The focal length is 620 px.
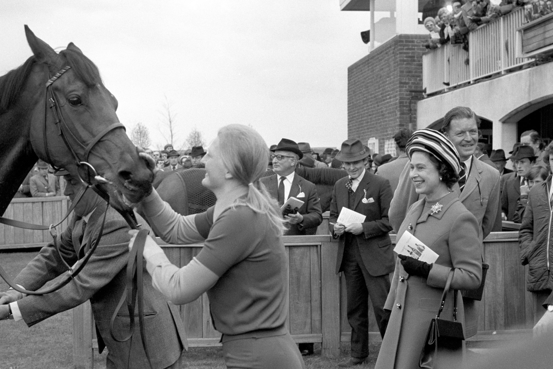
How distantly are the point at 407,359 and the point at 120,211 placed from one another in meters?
1.95

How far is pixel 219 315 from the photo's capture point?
9.07 feet

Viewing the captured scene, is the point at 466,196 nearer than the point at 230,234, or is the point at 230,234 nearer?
the point at 230,234

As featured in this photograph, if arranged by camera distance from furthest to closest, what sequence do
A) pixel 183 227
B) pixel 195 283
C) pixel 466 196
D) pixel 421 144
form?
pixel 466 196 → pixel 421 144 → pixel 183 227 → pixel 195 283

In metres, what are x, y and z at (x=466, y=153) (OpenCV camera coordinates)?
(1.46, -0.24, 4.77)

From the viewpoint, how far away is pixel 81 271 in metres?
3.44

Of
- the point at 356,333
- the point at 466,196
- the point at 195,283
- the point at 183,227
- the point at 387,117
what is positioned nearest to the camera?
the point at 195,283

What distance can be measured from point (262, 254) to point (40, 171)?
14096 mm

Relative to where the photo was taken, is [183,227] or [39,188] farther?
[39,188]

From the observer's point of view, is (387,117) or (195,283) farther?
(387,117)

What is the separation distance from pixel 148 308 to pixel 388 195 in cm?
387

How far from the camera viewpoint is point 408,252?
12.4 feet

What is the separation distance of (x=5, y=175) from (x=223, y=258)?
161 cm

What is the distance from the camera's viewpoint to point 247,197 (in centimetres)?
284

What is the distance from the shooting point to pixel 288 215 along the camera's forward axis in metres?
6.97

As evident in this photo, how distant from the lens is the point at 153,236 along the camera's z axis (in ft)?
11.7

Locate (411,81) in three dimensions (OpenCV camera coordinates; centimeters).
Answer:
(371, -284, 1706)

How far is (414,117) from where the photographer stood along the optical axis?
17125mm

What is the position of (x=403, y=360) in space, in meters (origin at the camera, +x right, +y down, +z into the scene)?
(0.77, 1.07, 3.75)

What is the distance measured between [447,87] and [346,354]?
10.6 metres

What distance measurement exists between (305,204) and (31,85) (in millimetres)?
4559

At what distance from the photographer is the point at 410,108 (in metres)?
17.1

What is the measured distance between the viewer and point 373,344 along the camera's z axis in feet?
23.8
